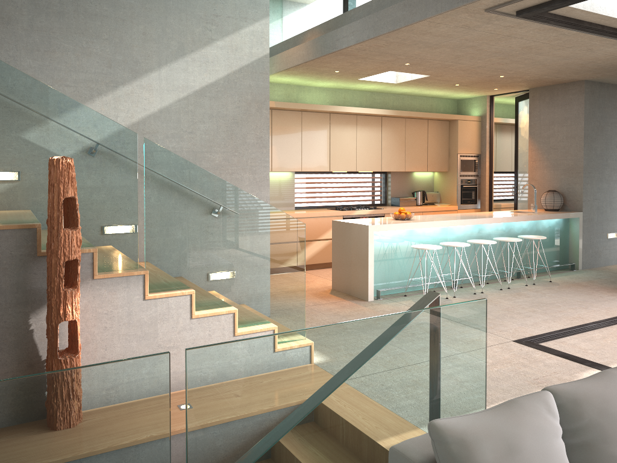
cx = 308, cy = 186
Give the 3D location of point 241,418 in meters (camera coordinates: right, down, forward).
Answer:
(-0.22, 0.76, 1.74)

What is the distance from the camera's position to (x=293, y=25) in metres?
8.24

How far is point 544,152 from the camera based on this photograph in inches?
349

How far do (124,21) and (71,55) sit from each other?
568 mm

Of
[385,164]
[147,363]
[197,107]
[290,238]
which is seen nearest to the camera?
[147,363]

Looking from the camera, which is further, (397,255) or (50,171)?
(397,255)

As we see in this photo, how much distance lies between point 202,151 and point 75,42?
1.47 meters

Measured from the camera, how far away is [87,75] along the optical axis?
4682mm

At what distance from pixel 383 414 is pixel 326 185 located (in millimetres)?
7271

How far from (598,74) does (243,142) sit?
556 cm

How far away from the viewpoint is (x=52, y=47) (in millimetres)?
4540

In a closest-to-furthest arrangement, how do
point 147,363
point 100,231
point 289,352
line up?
point 147,363, point 289,352, point 100,231

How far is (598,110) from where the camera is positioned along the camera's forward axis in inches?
332

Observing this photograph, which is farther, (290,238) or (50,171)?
(290,238)

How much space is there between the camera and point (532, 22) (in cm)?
508

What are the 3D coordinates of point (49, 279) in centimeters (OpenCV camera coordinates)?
(-153, 55, 314)

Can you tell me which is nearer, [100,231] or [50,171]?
[50,171]

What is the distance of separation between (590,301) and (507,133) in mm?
5087

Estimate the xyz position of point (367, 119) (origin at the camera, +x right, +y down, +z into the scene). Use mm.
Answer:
(991, -1132, 8984)

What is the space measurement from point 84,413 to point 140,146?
3.69m

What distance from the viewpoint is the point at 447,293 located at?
21.0 feet

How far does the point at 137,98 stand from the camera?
4901 millimetres

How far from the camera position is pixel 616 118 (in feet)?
28.5
